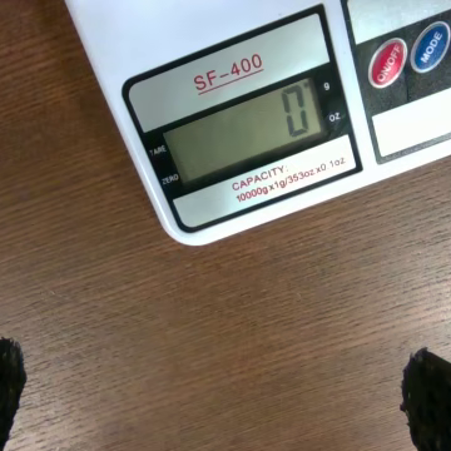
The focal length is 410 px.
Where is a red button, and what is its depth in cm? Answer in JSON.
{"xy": [388, 60], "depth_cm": 13.3}
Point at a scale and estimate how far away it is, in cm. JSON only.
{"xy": [286, 100], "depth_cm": 13.6}
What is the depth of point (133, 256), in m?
0.167
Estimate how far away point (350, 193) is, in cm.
16.3
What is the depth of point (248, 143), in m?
0.140
